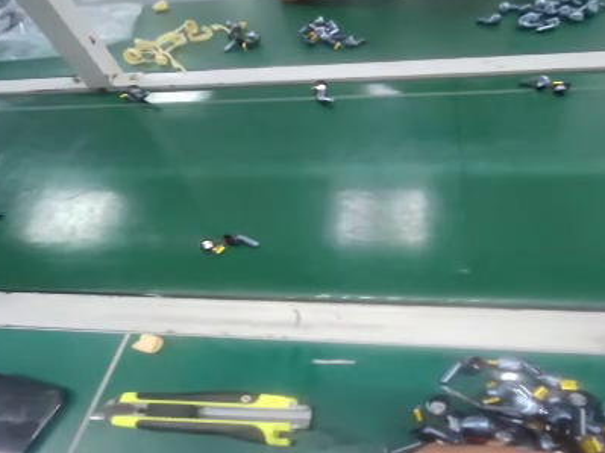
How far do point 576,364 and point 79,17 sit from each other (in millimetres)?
724

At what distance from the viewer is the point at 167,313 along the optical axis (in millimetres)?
390

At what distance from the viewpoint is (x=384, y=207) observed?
10.402 feet

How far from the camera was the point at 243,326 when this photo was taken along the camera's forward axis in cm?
36.3

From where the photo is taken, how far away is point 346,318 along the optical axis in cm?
35.0

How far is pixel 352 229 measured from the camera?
3.611m

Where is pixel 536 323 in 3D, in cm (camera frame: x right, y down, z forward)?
(17.1, 9.3, 31.9)

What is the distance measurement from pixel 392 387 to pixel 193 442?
138 mm

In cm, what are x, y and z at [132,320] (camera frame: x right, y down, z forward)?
(-13.7, 10.3, 39.1)

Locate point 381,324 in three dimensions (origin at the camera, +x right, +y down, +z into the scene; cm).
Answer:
(6.0, 9.8, 34.0)

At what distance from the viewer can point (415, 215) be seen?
10.061ft

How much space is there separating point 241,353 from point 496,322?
7.57 inches

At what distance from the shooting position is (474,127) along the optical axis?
1875mm

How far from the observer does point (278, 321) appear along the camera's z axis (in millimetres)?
359

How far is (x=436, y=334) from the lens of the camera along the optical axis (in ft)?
1.075
